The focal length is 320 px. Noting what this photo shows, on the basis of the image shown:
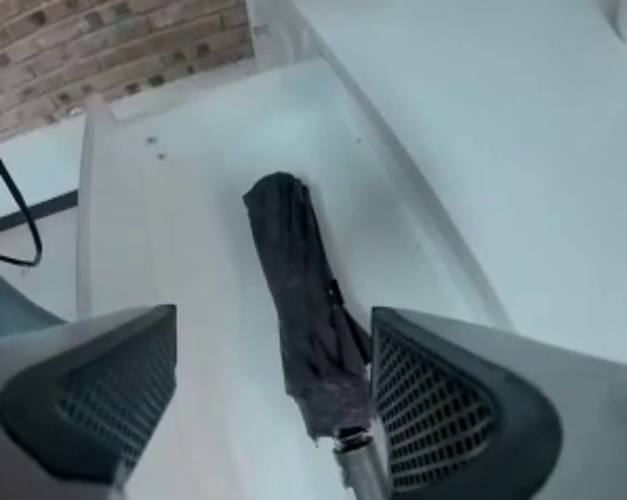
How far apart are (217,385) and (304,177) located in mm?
229

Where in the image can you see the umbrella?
(301, 297)

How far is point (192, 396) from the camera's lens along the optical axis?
0.292m

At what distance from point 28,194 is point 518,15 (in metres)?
1.514

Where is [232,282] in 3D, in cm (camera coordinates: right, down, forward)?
(-8.0, 3.5, 32.0)

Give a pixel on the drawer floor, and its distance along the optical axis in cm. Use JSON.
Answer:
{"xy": [207, 255], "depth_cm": 32.9}

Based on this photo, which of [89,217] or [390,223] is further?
[390,223]

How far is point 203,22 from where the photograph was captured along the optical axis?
64.7 centimetres

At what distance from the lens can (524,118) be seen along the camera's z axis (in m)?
0.253

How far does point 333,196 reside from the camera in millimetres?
338

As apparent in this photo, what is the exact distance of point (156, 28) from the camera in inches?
24.04

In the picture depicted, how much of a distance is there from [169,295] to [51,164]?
3.245 ft

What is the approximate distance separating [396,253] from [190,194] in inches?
9.26

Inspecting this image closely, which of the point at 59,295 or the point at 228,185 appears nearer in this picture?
the point at 228,185

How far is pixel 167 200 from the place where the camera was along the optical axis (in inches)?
13.58

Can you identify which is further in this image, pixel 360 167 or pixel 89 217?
pixel 360 167

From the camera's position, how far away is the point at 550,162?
24.3 cm

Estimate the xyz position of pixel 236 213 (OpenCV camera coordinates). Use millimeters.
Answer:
(-83, -38, 339)

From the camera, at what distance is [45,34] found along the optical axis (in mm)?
487
